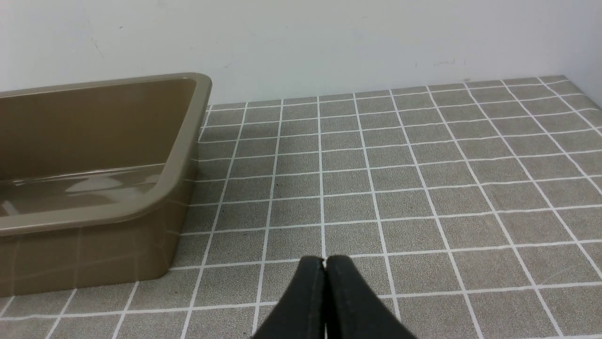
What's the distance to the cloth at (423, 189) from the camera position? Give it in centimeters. 41.0 centimetres
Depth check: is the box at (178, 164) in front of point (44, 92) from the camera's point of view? yes
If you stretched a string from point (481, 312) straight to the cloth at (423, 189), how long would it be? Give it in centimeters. 14.2 centimetres
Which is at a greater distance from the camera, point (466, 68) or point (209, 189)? point (466, 68)
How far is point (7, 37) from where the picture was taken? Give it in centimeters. 54.9 centimetres
